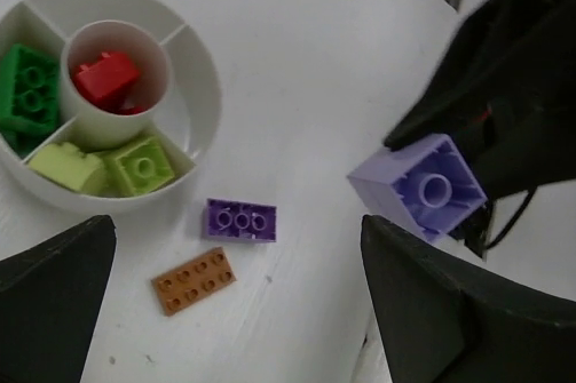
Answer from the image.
Q1. Were the green brick at (x=23, y=104) exchanged with an item placed at the very middle of the picture, in which direction, right or left, would the green brick at (x=23, y=104) be carried?
A1. right

Q2. If the image's left-right axis were kept as is, which side of the purple lego at (x=423, y=186) would the green brick at (x=23, y=104) be on: right or left?
A2. left

Q3. If this photo were rotated 180 degrees, which would then sit nearer the bottom edge, the green brick at (x=23, y=104) or the purple lego at (x=423, y=186)?
A3. the green brick

